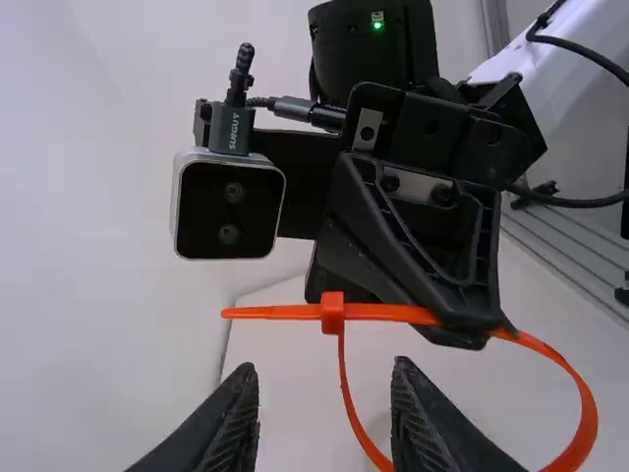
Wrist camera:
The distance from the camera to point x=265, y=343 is 32.4 in.
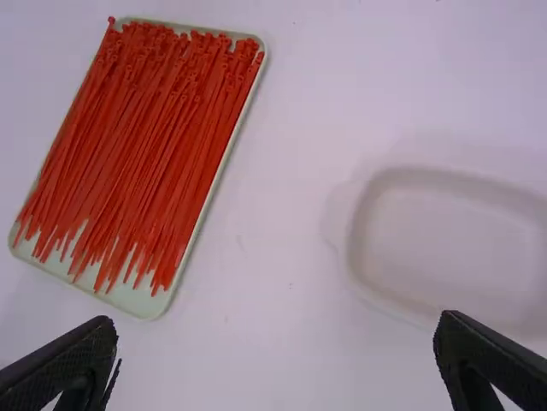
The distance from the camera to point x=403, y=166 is 12.7 in.
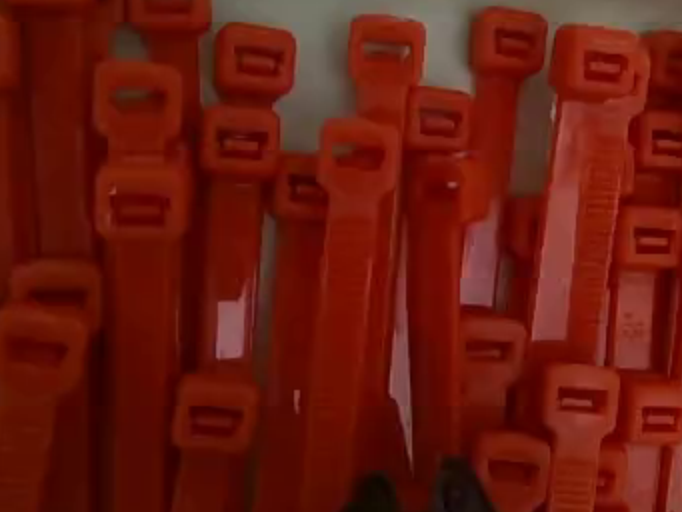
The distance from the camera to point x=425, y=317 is 3.8 in.
